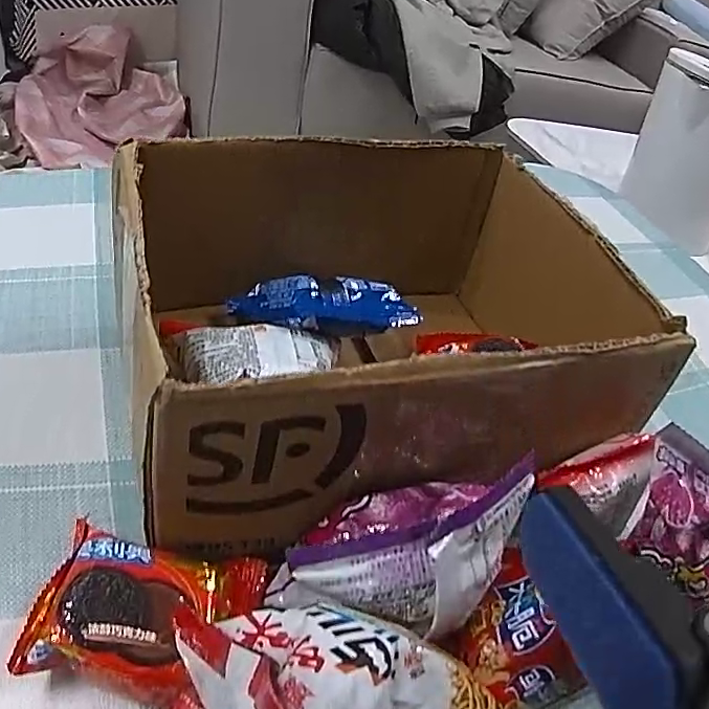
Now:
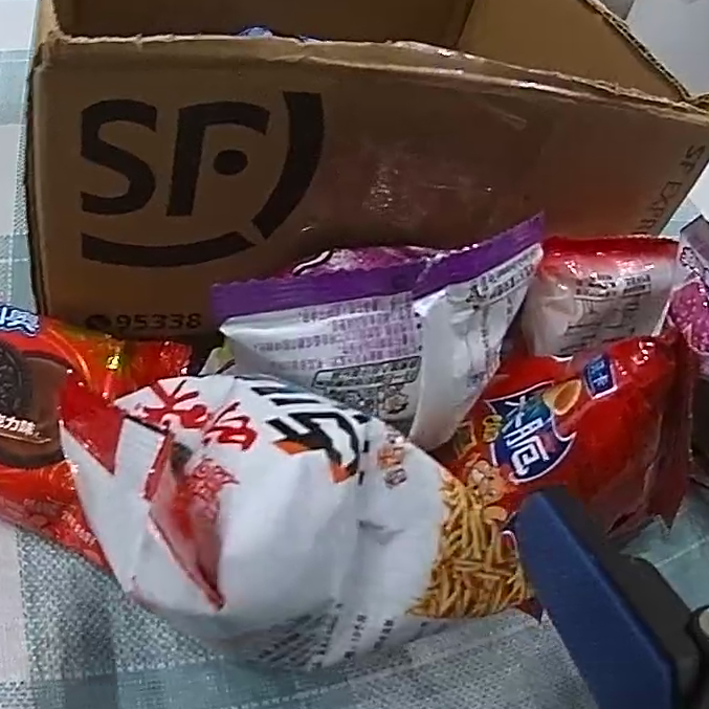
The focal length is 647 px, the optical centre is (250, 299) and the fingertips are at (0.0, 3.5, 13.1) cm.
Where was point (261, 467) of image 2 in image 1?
[328, 683]
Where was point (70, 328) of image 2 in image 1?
[176, 557]
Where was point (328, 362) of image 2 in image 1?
[369, 590]
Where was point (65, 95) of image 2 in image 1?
[178, 421]
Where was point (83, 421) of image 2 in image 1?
[198, 640]
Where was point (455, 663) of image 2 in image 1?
out of view
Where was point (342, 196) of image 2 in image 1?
[380, 457]
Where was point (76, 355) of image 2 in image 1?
[184, 581]
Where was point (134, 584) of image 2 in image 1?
out of view
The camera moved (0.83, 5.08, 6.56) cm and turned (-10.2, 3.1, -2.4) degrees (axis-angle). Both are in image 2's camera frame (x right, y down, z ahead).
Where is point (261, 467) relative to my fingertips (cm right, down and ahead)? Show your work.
Same point in image 1: (328, 683)
Lens distortion: too large to triangulate
Depth by eye ≈ 11.7 cm
Right of the camera = (x − centre x) × depth ÷ focal length = (261 − 250) × 11.7 ÷ 647 = 0.2 cm
Down from the camera = (y − centre y) × depth ÷ focal length = (467 − 299) × 11.7 ÷ 647 = 3.0 cm
Offset = (right, down, depth) − fingertips = (0.2, 3.0, 11.7) − (0.0, 3.5, 13.1) = (0.2, -0.5, -1.4) cm
Would closing now pinch that exact spot? yes
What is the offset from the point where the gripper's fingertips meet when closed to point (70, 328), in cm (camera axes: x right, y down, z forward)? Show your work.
Same point in image 1: (176, 557)
Lens distortion: too large to triangulate
Depth by eye ≈ 20.2 cm
Right of the camera ≈ -5.8 cm
Down from the camera ≈ 0.9 cm
Offset = (right, down, depth) − fingertips = (-5.8, 0.9, 20.2) − (0.0, 3.5, 13.1) = (-5.8, -2.6, 7.1) cm
Would closing now pinch that exact spot? no
